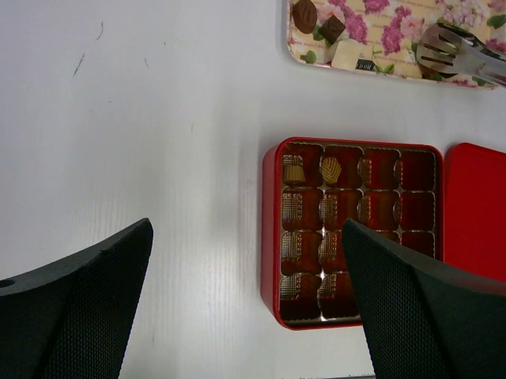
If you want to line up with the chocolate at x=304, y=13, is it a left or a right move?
Right
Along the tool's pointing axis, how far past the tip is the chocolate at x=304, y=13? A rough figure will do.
11 in
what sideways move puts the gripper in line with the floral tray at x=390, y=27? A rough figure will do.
Right by 7 in
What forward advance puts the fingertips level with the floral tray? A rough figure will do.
12 in
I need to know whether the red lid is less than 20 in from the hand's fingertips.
Yes
